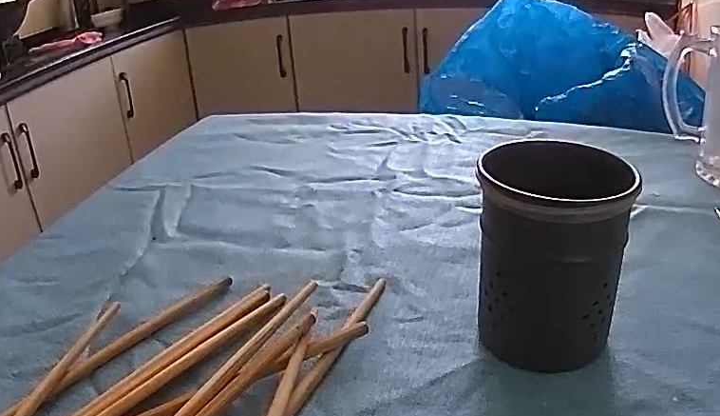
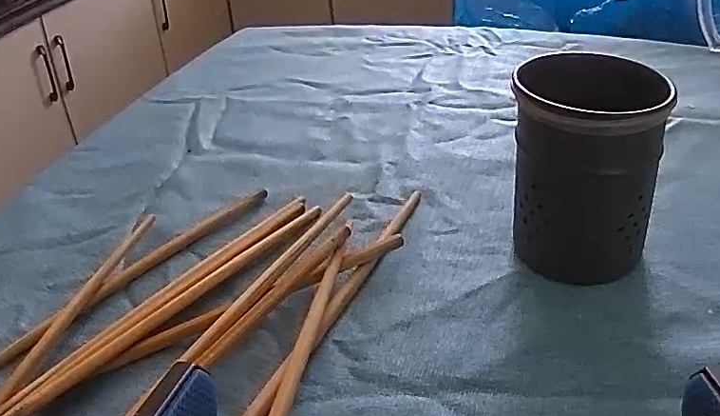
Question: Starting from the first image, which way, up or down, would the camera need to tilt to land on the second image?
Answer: Down.

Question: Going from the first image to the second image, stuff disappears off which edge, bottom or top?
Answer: Top.

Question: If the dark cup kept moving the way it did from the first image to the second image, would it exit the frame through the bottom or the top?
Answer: The top.

